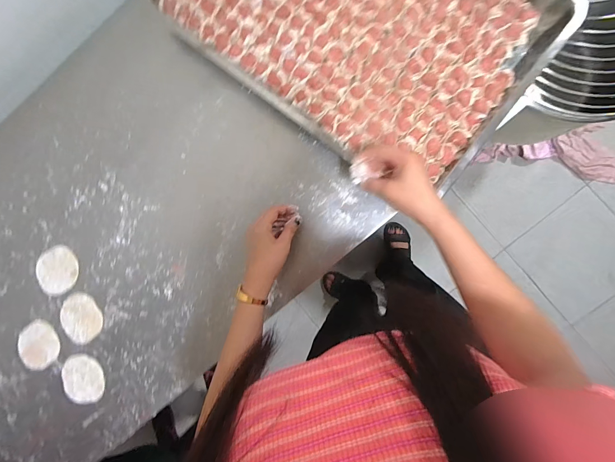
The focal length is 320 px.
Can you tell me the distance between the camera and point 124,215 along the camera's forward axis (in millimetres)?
574

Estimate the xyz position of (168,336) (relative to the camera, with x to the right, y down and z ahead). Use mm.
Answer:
(-252, 191, 570)

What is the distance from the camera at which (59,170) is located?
0.589 metres

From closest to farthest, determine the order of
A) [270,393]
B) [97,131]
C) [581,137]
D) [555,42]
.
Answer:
[270,393] → [555,42] → [97,131] → [581,137]

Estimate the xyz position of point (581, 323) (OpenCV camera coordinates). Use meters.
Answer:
(1.112, 0.376, 1.279)

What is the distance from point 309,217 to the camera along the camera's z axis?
54.6cm

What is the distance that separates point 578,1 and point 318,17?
378 millimetres

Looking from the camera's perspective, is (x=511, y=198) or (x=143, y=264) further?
(x=511, y=198)

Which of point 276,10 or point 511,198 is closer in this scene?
point 276,10

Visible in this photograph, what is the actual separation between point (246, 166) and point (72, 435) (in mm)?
598

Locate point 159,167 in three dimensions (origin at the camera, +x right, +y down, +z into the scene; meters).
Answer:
(-0.265, -0.114, 0.565)

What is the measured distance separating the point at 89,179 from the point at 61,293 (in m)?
0.221

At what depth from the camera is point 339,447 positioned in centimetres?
21.0

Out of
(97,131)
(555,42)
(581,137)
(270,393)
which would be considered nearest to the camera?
(270,393)

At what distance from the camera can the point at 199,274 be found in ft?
1.845

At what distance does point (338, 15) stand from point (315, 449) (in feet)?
1.891

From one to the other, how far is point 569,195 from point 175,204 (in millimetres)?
1456

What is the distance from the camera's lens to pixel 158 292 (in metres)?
0.572

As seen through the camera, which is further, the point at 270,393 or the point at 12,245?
the point at 12,245

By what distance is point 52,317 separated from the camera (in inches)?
23.33

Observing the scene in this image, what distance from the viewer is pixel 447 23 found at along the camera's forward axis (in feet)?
1.612

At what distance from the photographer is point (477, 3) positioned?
0.481 meters

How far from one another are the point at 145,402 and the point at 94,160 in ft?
1.485
